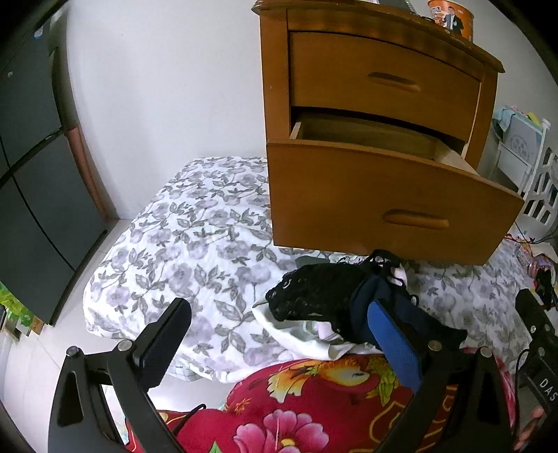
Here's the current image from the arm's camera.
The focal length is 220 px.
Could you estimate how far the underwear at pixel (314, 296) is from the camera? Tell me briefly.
About 223 millimetres from the camera.
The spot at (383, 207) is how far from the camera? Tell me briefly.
Maybe 220 millimetres.
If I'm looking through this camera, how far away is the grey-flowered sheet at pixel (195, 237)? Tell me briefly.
That's 484 millimetres.
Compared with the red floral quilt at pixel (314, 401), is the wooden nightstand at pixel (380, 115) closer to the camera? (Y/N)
N
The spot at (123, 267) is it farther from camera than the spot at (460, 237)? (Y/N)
Y
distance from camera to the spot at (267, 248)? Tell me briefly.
I'd estimate 450 millimetres.
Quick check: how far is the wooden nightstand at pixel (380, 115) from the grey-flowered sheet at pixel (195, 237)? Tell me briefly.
It comes to 473 millimetres.
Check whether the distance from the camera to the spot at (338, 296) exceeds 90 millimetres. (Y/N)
Y
